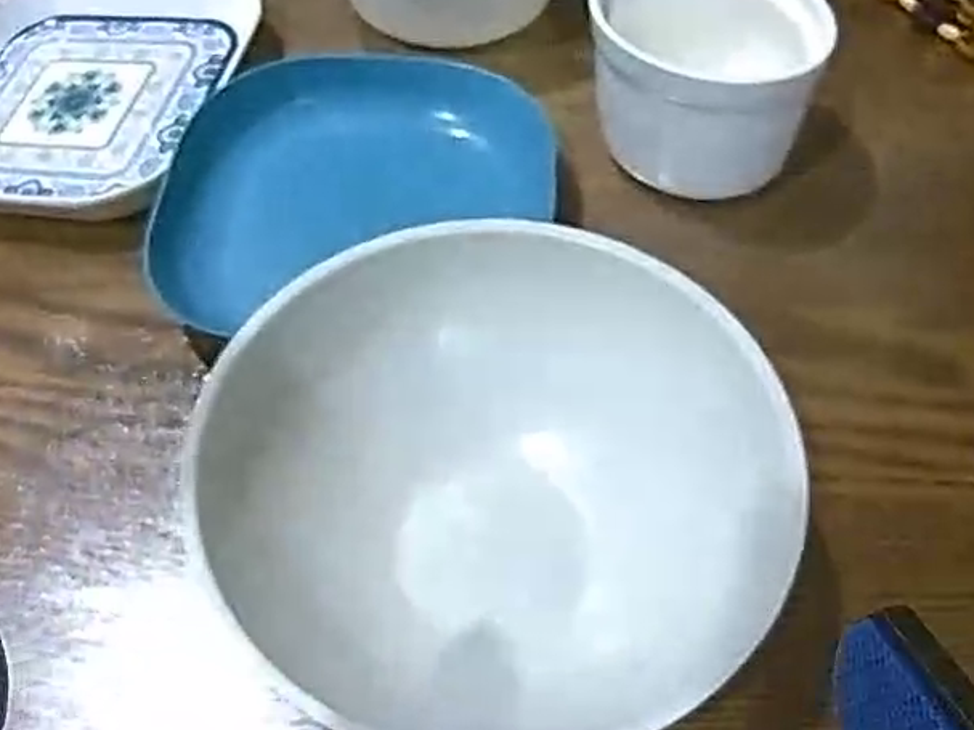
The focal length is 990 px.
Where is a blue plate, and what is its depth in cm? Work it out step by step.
Location: (310, 159)
Endpoints: (146, 238), (530, 97)
Apparent size = √((530 − 146)² + (238 − 97)²) = 409 px
Actual size ≈ 14.3 cm
Depth = focal length × actual size / apparent size = 990 × 14.3 / 409 = 34.6 cm
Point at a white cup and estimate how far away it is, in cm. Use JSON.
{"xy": [711, 42], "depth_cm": 34.9}
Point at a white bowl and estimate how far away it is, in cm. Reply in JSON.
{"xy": [496, 477], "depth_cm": 27.2}
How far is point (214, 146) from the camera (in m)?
0.348
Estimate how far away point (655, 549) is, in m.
0.246
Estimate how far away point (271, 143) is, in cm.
35.8
